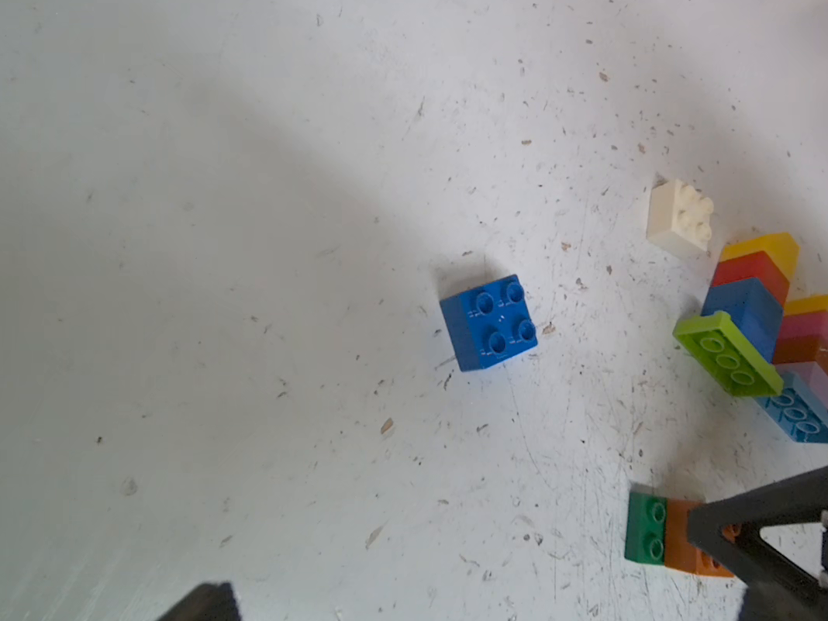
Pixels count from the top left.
(1) For someone behind the camera facing the same way, is the lime long brick at 724,354 on their left-hand side?
Solution: no
(2) Suppose the robot picks up the lime long brick at 724,354, then the blue square brick at 487,322. Which way does its hand move between the picks, right or left?
Solution: left
(3) In a left-right flipped copy of this picture, which side would the blue square brick at 487,322 be on relative to the white brick at 681,215, right or left?
Solution: right
